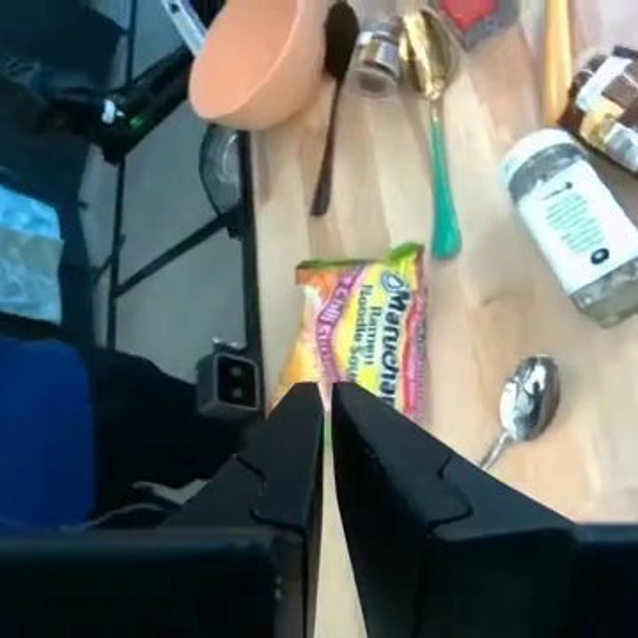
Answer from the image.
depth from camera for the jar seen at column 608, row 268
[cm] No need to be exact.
28

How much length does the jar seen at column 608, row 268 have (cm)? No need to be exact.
11

